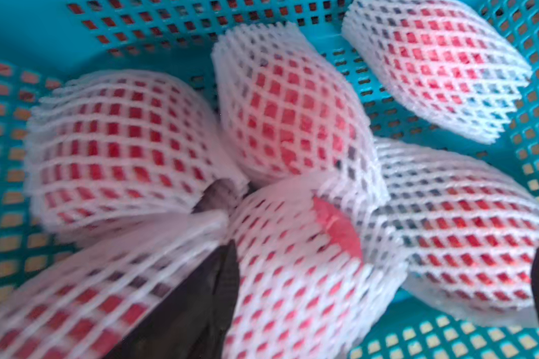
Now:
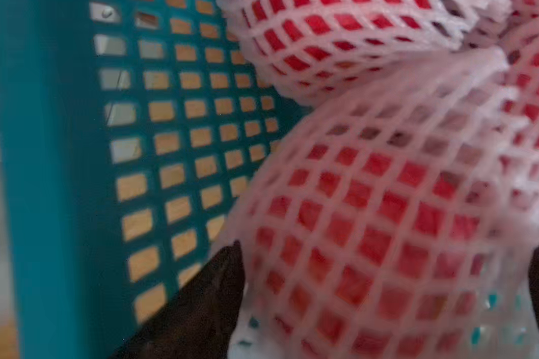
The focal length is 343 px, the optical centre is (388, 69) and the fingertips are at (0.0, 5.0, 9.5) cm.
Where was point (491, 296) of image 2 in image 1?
out of view
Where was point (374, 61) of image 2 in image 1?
[131, 219]
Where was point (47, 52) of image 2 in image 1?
out of view
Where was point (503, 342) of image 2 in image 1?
out of view
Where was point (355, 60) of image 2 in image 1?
[114, 218]
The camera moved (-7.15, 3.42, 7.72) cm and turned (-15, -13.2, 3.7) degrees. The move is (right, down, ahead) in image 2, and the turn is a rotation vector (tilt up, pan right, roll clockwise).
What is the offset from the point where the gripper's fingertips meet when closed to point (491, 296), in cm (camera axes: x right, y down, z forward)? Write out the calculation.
Same point in image 1: out of view, so can't triangulate
Depth by eye ≈ 9.8 cm
Right of the camera ≈ 2.9 cm
Down from the camera ≈ 6.1 cm
Offset = (right, down, depth) − fingertips = (2.9, 6.1, 9.8) − (0.0, 5.0, 9.5) = (2.9, 1.1, 0.3) cm
Would the fingertips close on that exact spot? maybe
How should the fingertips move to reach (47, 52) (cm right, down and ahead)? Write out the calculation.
Same point in image 1: out of view, so can't triangulate
Depth by eye ≈ 9.8 cm
Right of the camera = (x − centre x) × depth ÷ focal length = (47 − 388) × 9.8 ÷ 343 = -9.7 cm
Down from the camera = (y − centre y) × depth ÷ focal length = (52 − 69) × 9.8 ÷ 343 = -0.5 cm
Offset = (right, down, depth) − fingertips = (-9.7, -0.5, 9.8) − (0.0, 5.0, 9.5) = (-9.7, -5.5, 0.3) cm
Would the fingertips close on that exact spot? no
